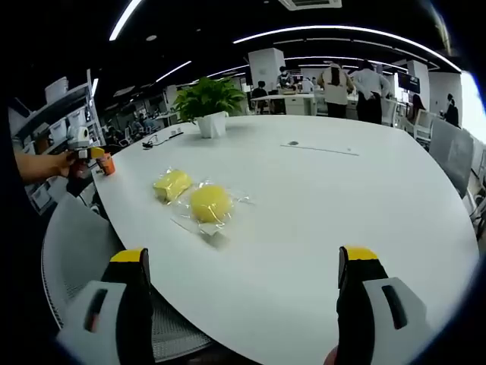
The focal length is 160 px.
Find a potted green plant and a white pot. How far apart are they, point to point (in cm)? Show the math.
Potted green plant: pixel (211, 106), depth ≈ 72.6 cm
White pot: pixel (211, 125), depth ≈ 77.9 cm
Offset in the image plane ≈ 8.6 cm
Depth offset = 77.9 - 72.6 = 5.3 cm
Distance = sqrt(offset in the image plane^2 + depth offset^2) = sqrt(8.6^2 + 5.3^2) = 10.1 cm
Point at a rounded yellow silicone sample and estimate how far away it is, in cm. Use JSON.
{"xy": [209, 201], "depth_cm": 29.3}
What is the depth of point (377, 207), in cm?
23.7
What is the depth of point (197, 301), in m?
0.161
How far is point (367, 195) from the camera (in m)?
0.275
